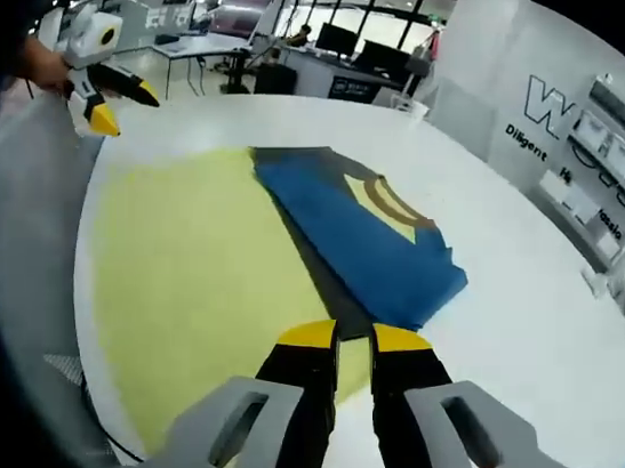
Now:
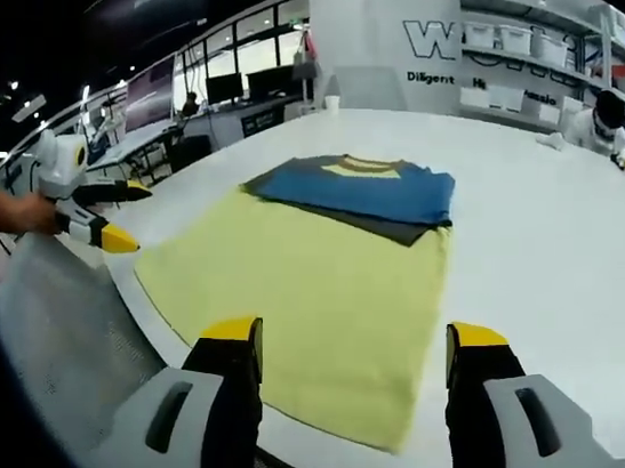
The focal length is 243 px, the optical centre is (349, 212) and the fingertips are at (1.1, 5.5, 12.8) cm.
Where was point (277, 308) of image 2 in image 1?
[178, 303]
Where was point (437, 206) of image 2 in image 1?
[416, 310]
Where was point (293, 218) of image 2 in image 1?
[263, 220]
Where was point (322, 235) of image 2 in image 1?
[272, 262]
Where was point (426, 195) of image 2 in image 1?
[414, 292]
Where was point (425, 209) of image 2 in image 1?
[398, 307]
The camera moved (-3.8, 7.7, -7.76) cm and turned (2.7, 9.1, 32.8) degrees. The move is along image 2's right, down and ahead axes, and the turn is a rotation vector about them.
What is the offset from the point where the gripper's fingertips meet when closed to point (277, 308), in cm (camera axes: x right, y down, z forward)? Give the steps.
Same point in image 1: (178, 303)
Lens distortion: too large to triangulate
Depth by eye: about 20.0 cm
Right of the camera: about -6.5 cm
Down from the camera: about 8.7 cm
Offset = (right, down, depth) - fingertips = (-6.5, 8.7, 20.0) - (1.1, 5.5, 12.8) = (-7.6, 3.2, 7.2) cm
Is that point where the fingertips would close? no
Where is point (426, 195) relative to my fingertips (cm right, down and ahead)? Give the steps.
Same point in image 1: (414, 292)
Lens distortion: small
With the camera's turn undone = (414, 292) rotated by (-2.7, -9.1, -32.8) degrees = (411, 264)
Shift in y = 264 - 195 = 69 px
Pixels from centre = 264 - 212 = 52 px
Depth = (focal length * move down - pixels from centre * move ahead) / shift = (243 * 7.7 - 52 * (-7.76)) / 69 = (1871.1 - (-403.52)) / 69 = 2274.62 / 69 = 33.0 cm
Right of the camera: about 10.9 cm
Down from the camera: about -2.4 cm
Offset = (right, down, depth) - fingertips = (10.9, -2.4, 33.0) - (1.1, 5.5, 12.8) = (9.8, -7.9, 20.2) cm
Is that point where the fingertips would close? no
